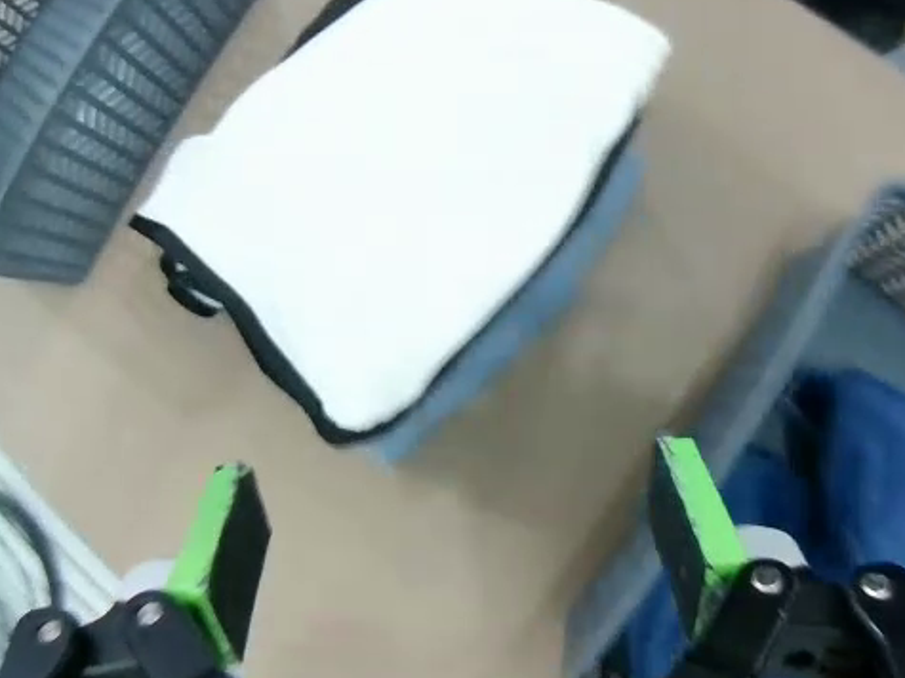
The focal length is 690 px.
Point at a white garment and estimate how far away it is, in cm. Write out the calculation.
Pixel: (387, 185)
Edges: (255, 312), (593, 0)
Size in the image = sqrt((593 - 255)^2 + (312 - 0)^2) = 460 px
Actual size: about 23.2 cm
Distance from the camera = focal length * actual size / size in the image = 690 * 23.2 / 460 = 34.8 cm
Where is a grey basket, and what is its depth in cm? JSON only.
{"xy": [50, 58], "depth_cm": 46.8}
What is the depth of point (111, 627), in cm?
8.9
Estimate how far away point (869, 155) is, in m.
0.406
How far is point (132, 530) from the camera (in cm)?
41.3
